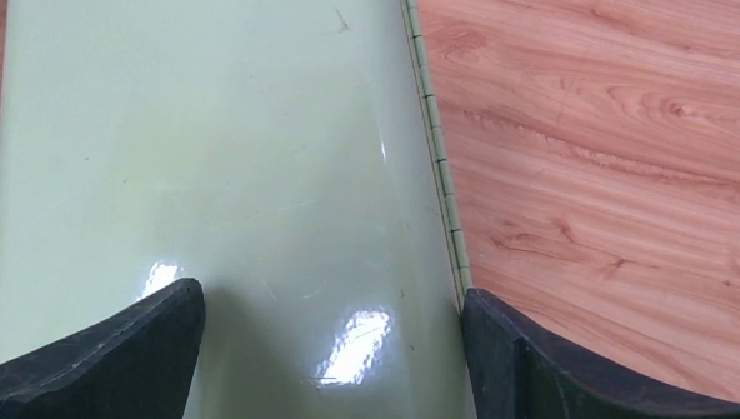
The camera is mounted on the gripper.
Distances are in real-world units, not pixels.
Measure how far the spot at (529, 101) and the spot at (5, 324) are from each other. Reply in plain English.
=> The distance of the spot at (529, 101) from the spot at (5, 324) is about 33.9 cm.
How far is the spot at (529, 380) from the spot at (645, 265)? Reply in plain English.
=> The 3D distance between the spot at (529, 380) and the spot at (645, 265) comes to 29.7 cm.
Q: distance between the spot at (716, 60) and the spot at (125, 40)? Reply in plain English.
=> The real-world distance between the spot at (716, 60) and the spot at (125, 40) is approximately 40.0 cm.
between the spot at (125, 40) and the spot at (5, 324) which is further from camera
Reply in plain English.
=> Of the spot at (125, 40) and the spot at (5, 324), the more remote from the camera is the spot at (125, 40).
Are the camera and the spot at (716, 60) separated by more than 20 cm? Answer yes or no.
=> Yes
